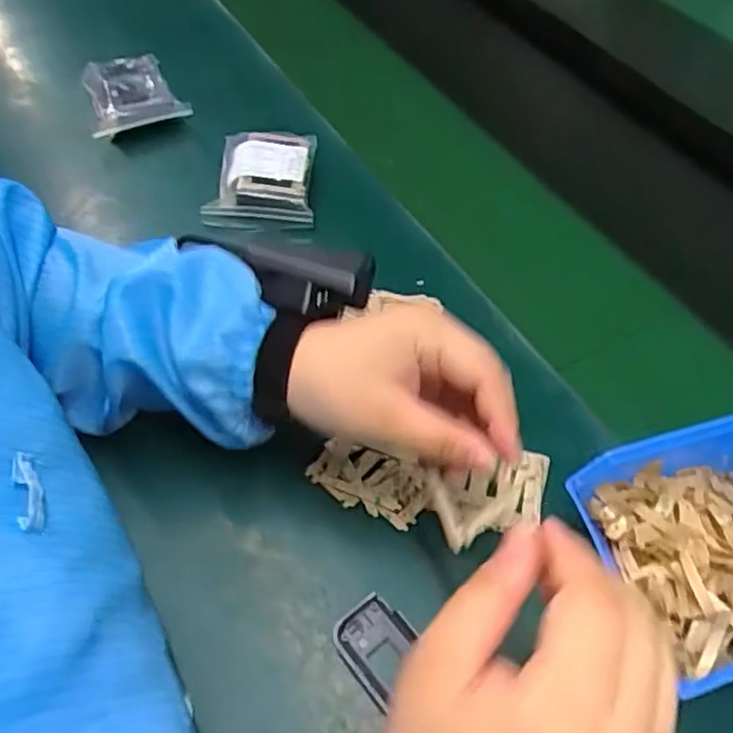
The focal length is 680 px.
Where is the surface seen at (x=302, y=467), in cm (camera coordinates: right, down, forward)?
(-4.0, 6.3, 42.2)

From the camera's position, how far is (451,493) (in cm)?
41.3

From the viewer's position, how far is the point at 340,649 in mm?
368

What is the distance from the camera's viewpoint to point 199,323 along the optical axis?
35.9 centimetres

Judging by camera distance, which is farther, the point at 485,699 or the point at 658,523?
the point at 658,523

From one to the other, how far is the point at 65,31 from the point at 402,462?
1.14 meters

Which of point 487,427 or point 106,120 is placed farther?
point 106,120

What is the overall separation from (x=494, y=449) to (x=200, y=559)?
18.6 centimetres

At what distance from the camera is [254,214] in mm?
566

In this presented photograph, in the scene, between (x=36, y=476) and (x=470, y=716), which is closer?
(x=470, y=716)

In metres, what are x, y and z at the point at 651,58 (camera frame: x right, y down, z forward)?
(0.419, -0.453, 0.999)

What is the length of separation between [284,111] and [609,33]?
541 mm

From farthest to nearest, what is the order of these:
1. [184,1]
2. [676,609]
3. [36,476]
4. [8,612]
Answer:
[184,1], [676,609], [36,476], [8,612]

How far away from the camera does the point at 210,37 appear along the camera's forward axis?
2.942ft

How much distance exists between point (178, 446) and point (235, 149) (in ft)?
1.00

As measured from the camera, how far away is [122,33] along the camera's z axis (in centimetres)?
107.6

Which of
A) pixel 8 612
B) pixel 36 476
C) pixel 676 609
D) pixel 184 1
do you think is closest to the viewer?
pixel 8 612

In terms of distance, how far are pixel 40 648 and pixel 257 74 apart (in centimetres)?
75.7

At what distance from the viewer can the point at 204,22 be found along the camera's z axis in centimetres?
89.0

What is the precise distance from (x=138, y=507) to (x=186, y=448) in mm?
46

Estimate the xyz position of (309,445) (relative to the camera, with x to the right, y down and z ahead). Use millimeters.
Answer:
(-35, 48, 418)

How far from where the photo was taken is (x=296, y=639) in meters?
0.38

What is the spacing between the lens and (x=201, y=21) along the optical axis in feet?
2.96
